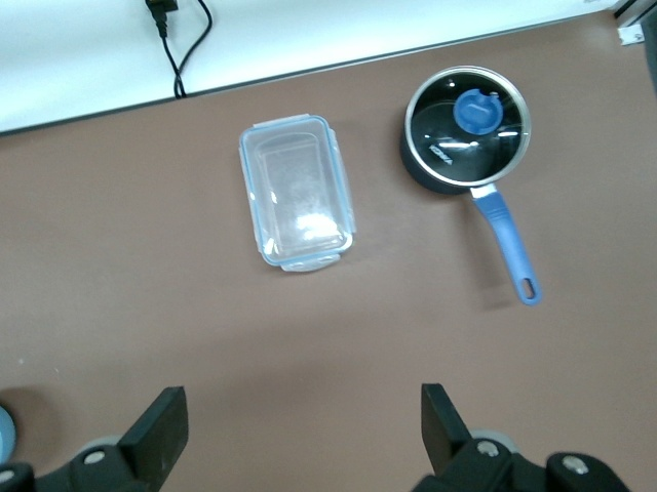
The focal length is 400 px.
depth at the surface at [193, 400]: 61.7 cm.
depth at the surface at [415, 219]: 63.1 cm.
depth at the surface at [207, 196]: 63.9 cm.
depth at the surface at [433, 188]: 60.8 cm.
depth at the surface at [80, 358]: 62.5 cm.
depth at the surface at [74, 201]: 64.2 cm.
